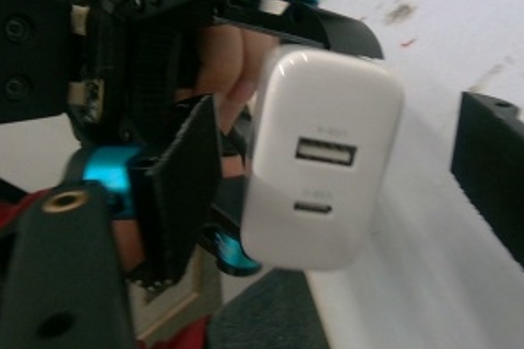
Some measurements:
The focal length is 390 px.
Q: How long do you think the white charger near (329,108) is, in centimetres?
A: around 4.6 cm
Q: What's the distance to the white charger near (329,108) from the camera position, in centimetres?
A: around 7.3 cm
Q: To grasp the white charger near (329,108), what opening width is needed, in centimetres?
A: around 2.7 cm
